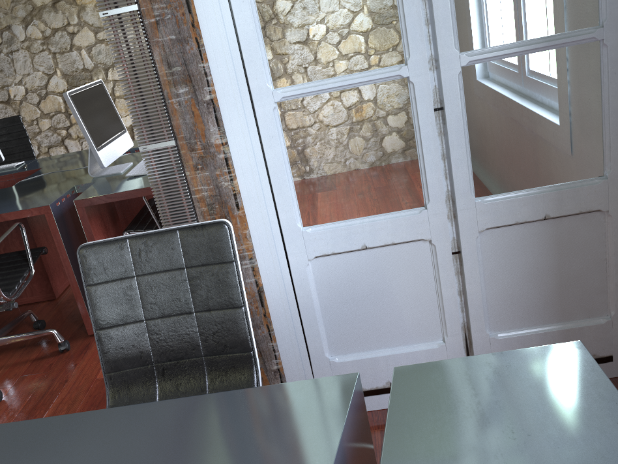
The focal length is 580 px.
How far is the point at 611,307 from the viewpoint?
6.36 feet

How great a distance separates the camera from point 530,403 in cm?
107

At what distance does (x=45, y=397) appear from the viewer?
8.52ft

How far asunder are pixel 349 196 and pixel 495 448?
97 cm

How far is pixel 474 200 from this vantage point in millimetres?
1795

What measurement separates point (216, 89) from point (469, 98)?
748mm

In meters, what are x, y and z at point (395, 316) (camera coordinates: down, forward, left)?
(0.28, 1.98, -0.29)

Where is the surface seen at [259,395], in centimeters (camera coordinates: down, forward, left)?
(34, 123, 10)

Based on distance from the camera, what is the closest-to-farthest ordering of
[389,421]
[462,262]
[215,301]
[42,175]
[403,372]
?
[389,421], [403,372], [215,301], [462,262], [42,175]

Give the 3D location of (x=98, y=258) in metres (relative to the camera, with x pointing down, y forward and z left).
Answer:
(0.07, 1.55, 0.56)

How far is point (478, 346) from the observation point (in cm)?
200

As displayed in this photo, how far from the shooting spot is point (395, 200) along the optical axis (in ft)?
5.96

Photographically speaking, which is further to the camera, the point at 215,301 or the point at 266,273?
the point at 266,273

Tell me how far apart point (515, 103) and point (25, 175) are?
3.17 metres

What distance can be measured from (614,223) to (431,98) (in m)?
0.71

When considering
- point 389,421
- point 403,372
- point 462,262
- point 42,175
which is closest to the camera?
point 389,421

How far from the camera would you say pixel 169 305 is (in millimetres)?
1561

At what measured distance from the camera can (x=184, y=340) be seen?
1.57 meters

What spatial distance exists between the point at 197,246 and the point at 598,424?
0.99 m

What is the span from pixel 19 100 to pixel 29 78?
0.21m

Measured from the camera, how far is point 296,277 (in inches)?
75.3

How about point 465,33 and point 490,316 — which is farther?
point 490,316

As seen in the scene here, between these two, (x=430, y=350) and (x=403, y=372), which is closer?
(x=403, y=372)
